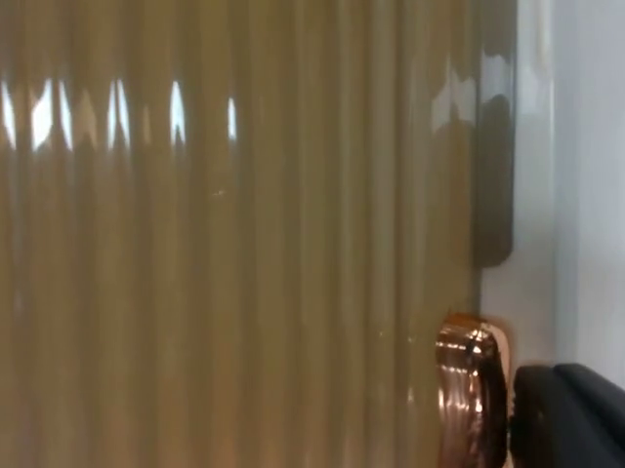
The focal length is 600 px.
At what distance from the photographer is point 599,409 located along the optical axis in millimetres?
98

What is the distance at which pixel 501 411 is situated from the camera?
118 mm

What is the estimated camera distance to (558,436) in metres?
0.089

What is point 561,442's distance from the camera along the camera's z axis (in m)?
0.087

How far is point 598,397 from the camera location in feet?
0.332
